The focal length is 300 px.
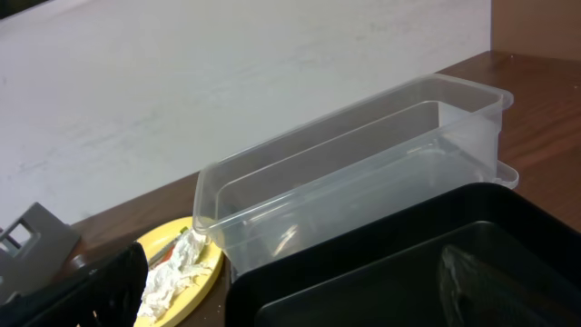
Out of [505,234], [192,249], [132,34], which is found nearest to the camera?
[505,234]

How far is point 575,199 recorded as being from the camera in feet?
0.893

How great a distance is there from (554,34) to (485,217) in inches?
17.18

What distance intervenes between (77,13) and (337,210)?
52.7 centimetres

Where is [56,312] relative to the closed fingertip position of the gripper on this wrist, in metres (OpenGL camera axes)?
(-0.048, 0.003, 0.034)

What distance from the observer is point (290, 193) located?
0.834 ft

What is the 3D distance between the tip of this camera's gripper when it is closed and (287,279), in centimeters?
20.1

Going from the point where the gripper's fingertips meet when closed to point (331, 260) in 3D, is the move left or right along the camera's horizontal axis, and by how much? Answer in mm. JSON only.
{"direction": "right", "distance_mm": 42}

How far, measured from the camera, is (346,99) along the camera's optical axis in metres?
0.623

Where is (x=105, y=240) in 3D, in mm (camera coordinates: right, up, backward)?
(-321, -137, -515)

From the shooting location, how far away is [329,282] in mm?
284

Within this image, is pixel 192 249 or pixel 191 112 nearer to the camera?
pixel 192 249

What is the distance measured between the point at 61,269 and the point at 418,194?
562mm

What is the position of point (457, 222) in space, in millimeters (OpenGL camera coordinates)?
(164, -58, -283)

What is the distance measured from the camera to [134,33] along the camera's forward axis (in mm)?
504

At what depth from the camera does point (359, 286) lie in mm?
270

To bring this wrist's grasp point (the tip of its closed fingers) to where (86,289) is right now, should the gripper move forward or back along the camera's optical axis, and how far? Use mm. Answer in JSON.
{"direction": "back", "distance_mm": 25}

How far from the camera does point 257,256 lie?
0.283 m

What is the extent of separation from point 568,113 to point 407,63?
299 mm

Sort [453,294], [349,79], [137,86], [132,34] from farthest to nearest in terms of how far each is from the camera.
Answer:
[349,79] → [137,86] → [132,34] → [453,294]

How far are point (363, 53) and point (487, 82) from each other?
229 mm

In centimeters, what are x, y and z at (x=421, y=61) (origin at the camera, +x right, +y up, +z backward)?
(28.3, 21.3, -61.9)

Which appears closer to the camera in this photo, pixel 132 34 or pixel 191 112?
pixel 132 34

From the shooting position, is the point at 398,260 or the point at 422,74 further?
the point at 422,74

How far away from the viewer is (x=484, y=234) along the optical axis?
0.269 meters

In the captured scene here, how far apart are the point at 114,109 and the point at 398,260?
0.541 m

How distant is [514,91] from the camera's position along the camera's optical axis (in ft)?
1.534
